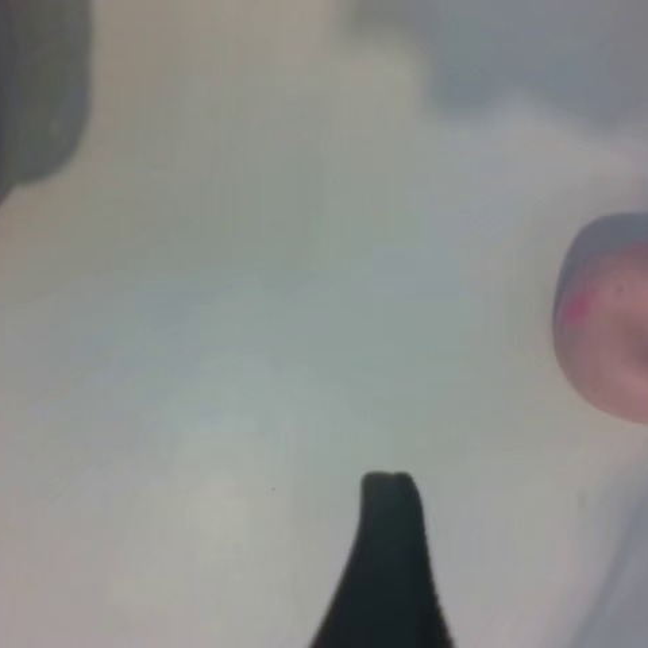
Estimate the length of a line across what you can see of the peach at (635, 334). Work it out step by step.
Physical span ≈ 5.2 cm
Endpoints: (635, 245), (635, 420)
Apparent span = 420 - 245 = 175 px
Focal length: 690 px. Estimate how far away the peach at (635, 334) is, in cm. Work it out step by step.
Depth = focal length × physical span / apparent span = 690 × 5.2 / 175 = 20.5 cm
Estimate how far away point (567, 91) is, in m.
0.22
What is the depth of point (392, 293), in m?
0.23
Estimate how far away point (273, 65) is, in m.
0.23
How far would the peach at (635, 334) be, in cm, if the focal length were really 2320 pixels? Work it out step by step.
Depth = focal length × physical span / apparent span = 2320 × 5.2 / 175 = 68.9 cm
